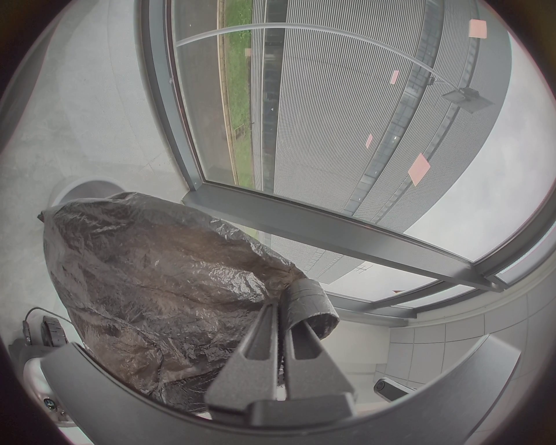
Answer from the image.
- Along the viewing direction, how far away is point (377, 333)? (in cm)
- 201.2 cm.
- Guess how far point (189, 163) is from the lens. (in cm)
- 61.0 cm.
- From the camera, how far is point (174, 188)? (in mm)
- 616 mm.
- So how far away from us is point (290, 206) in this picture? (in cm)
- 69.9 cm.
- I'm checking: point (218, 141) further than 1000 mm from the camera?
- No.
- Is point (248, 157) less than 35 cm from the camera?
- No.
